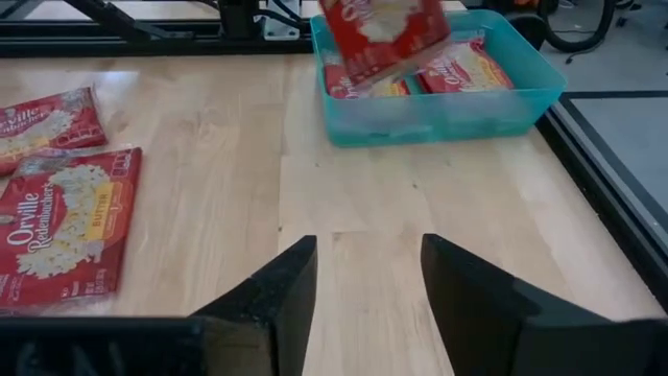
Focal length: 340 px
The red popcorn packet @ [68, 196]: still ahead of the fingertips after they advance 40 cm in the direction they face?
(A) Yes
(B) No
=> (B) No
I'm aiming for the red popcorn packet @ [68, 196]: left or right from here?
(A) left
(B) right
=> (A) left
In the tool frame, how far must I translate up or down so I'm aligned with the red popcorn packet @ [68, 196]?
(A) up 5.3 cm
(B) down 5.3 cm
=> (B) down 5.3 cm
